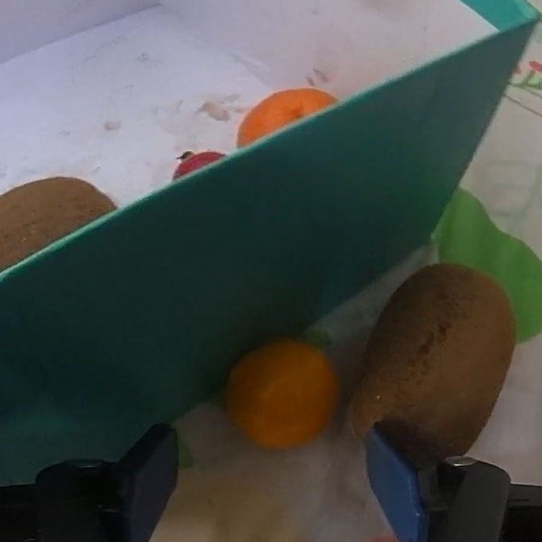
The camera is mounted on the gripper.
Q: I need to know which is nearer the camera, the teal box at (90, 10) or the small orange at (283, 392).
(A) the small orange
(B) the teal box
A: (A) the small orange
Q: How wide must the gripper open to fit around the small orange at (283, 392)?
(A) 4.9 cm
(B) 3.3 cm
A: (B) 3.3 cm
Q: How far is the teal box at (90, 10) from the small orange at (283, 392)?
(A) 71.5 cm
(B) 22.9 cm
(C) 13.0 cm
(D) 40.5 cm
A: (B) 22.9 cm
